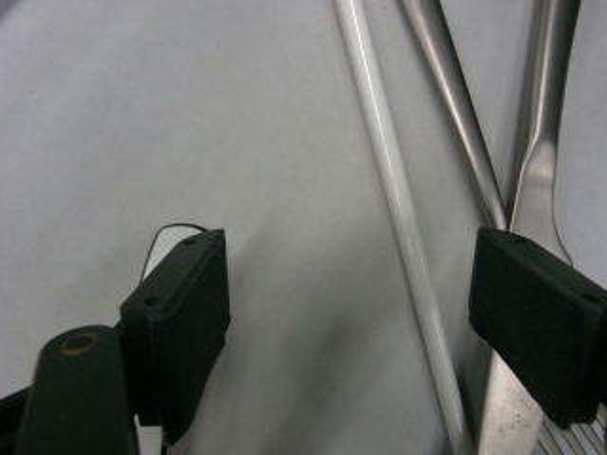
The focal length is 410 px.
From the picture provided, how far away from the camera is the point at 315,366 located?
11.9 centimetres

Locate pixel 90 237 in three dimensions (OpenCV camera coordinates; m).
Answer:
(-0.061, 0.003, 0.119)

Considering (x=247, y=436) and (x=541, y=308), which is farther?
(x=247, y=436)

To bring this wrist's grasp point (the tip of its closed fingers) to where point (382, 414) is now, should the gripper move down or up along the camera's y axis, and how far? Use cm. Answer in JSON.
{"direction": "down", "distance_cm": 4.7}

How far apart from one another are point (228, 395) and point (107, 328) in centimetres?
6.0

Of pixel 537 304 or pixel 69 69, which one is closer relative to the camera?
pixel 537 304

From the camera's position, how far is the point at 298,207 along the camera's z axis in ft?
0.40

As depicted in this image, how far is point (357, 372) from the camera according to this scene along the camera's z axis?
0.12m

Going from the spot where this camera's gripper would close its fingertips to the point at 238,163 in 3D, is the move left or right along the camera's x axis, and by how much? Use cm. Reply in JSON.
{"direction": "left", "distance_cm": 3.3}

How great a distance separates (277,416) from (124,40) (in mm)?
119

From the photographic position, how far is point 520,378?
0.08m

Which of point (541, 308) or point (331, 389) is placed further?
point (331, 389)

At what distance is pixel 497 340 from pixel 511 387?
0.04 meters

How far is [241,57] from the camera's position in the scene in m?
0.12

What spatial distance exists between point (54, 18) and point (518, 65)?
0.468 feet

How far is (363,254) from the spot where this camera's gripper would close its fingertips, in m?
0.01

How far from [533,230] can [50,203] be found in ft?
0.46

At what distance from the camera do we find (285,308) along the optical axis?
120 millimetres

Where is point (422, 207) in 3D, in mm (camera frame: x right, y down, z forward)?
(36, -6, 124)

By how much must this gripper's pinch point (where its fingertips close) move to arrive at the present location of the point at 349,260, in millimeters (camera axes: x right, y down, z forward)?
(0, 2, 9)

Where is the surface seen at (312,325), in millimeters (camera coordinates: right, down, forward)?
(3, 29, 120)

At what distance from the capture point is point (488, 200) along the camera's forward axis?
12.0 centimetres

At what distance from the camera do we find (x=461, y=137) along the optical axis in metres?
0.12

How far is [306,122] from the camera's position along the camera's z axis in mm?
124

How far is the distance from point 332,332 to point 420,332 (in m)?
0.03
